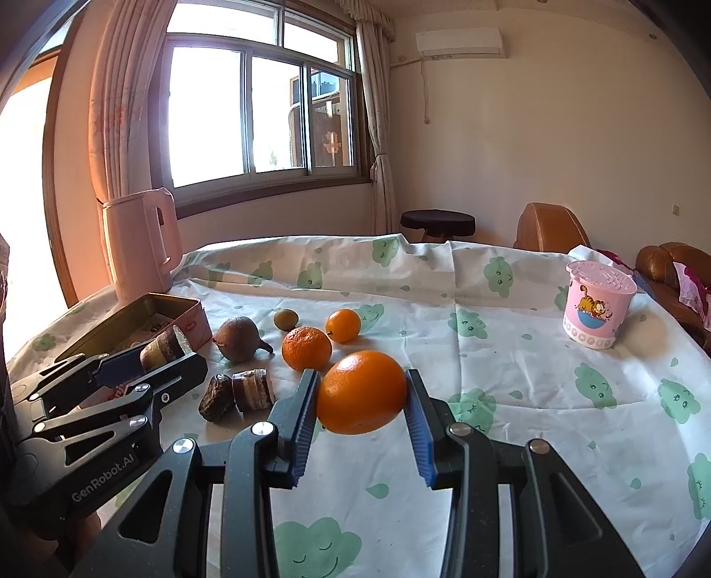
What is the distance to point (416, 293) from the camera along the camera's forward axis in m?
0.38

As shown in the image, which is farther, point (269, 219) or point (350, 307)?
point (269, 219)

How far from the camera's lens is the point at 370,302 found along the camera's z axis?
0.37 m

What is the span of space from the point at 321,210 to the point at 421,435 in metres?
1.93

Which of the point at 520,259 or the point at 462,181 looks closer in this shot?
the point at 520,259

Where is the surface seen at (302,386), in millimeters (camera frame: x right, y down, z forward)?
(-22, 31, 103)

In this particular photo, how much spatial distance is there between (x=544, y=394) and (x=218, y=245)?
1.980 feet

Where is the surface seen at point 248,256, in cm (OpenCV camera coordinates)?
(-20.2, -9.1, 46.7)

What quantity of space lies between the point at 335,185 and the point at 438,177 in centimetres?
98.6

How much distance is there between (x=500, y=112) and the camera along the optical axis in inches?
65.21

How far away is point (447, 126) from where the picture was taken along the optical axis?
195.5 centimetres

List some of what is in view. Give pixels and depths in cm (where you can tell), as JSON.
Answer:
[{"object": "tablecloth", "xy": [511, 400], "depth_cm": 19.5}, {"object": "small greenish fruit", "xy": [285, 319], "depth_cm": 31.4}, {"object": "pink cartoon cup", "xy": [596, 303]}, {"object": "brown round fruit", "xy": [238, 339], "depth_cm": 24.5}]

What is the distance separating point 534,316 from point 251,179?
1566mm

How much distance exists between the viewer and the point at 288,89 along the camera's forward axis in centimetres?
140.5

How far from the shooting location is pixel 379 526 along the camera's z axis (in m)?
0.12

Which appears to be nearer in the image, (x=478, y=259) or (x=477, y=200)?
(x=478, y=259)

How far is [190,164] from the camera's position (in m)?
1.07

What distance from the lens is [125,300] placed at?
15.64 inches
